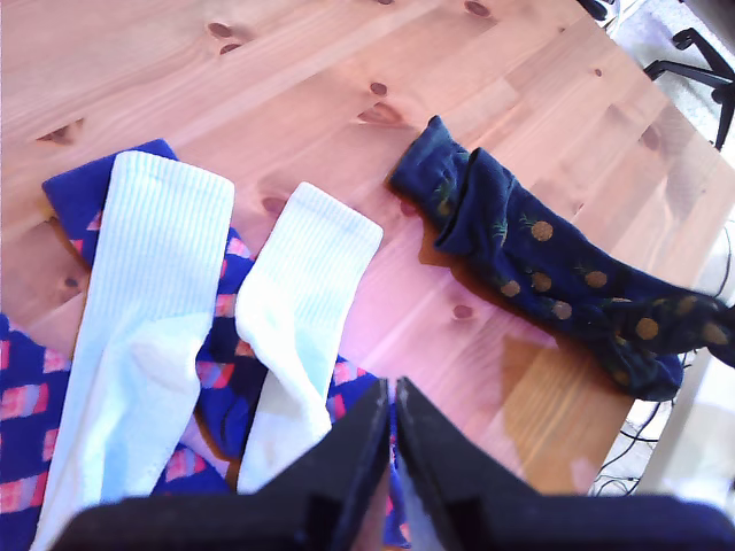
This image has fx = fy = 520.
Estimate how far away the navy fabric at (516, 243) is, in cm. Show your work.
Real size ≈ 23.6 cm
Opposite edges: (397, 166), (682, 352)
Size in the image = √((682 - 397)² + (352 - 166)²) = 340 px
Depth = focal length × real size / size in the image = 520 × 23.6 / 340 = 36.1 cm
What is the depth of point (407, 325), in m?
0.36
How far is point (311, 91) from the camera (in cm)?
40.6
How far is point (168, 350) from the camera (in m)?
0.25
